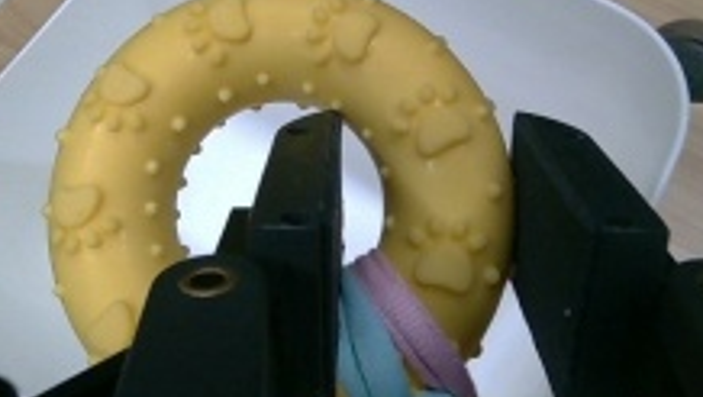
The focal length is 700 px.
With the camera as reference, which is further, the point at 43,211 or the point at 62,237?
the point at 43,211

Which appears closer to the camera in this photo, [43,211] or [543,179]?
[543,179]

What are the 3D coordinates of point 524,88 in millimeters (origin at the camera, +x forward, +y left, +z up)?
(269, -67, 43)

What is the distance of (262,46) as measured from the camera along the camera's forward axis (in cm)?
9.6

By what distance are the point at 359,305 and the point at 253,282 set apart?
0.021 m

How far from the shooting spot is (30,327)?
0.288 metres

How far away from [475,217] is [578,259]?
19mm

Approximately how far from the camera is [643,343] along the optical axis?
0.078 metres

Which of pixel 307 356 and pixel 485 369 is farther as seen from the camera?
pixel 485 369

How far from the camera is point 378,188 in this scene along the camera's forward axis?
349 millimetres

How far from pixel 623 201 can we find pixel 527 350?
0.784 feet

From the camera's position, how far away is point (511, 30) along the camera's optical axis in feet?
0.795

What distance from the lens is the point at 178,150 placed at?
99mm

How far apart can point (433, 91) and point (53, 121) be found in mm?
288

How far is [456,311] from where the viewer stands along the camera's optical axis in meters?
0.094

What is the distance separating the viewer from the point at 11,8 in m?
0.427

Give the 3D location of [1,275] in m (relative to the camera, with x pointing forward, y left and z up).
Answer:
(0.311, 0.152, -0.033)
